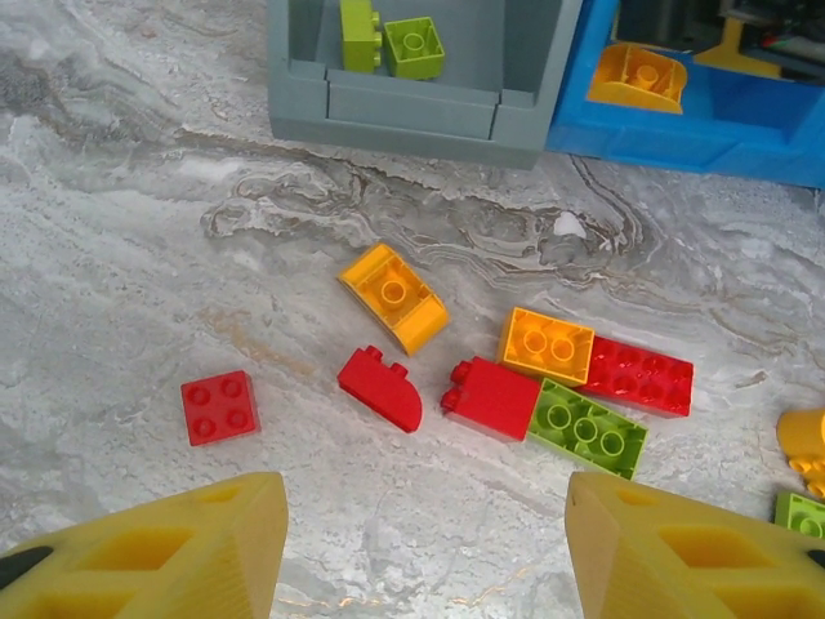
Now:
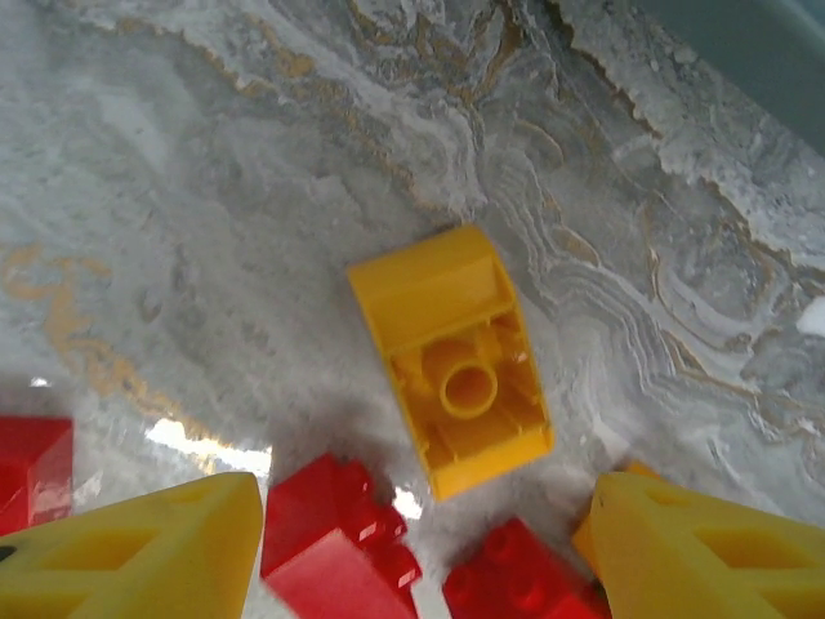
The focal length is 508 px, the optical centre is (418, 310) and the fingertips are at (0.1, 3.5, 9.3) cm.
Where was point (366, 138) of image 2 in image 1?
[325, 234]
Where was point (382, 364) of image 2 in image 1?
[363, 311]
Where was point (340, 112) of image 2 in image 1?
[313, 229]
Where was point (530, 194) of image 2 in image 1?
[396, 228]
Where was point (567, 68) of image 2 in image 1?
[390, 183]
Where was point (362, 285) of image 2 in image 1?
[340, 274]
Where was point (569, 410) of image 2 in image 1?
[461, 307]
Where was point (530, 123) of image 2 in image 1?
[384, 205]
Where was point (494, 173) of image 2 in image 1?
[378, 227]
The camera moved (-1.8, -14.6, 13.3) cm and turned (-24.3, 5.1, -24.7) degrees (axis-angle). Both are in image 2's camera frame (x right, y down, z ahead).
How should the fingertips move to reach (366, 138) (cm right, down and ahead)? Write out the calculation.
Same point in image 1: (325, 234)
Lens distortion: small
Corrected for the turn = (325, 234) rotated by (24.3, -5.1, 24.7) degrees = (358, -68)
Parallax in y = -68 − 138 = -206 px
Pixels from centre = -68 − 310 = -378 px
Depth = (focal length × move down − pixels from centre × move ahead) / parallax = (508 × (-14.6) − (-378) × 13.3) / (-206) = (-7416.8 − (-5027.4)) / (-206) = -2389.4 / (-206) = 11.6 cm
Right of the camera = (x − centre x) × depth / focal length = (366 − 418) × 11.6 / 508 = -1.2 cm
Down from the camera = (y − centre y) × depth / focal length = (138 − 310) × 11.6 / 508 = -3.9 cm
From the fingertips = (right, down, depth) − fingertips = (-1.2, -3.9, 11.6) − (0.1, 3.5, 9.3) = (-1.3, -7.4, 2.3) cm
Between the fingers? no
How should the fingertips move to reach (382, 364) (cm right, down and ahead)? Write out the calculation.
Same point in image 1: (363, 311)
Lens distortion: small
Corrected for the turn = (363, 311) rotated by (24.3, -5.1, 24.7) degrees = (364, 49)
Parallax in y = 49 − 364 = -315 px
Pixels from centre = 49 − 310 = -261 px
Depth = (focal length × move down − pixels from centre × move ahead) / parallax = (508 × (-14.6) − (-261) × 13.3) / (-315) = (-7416.8 − (-3471.3)) / (-315) = -3945.5 / (-315) = 12.5 cm
Right of the camera = (x − centre x) × depth / focal length = (382 − 418) × 12.5 / 508 = -0.9 cm
Down from the camera = (y − centre y) × depth / focal length = (364 − 310) × 12.5 / 508 = 1.3 cm
From the fingertips = (right, down, depth) − fingertips = (-0.9, 1.3, 12.5) − (0.1, 3.5, 9.3) = (-1.0, -2.2, 3.2) cm
Between the fingers? no
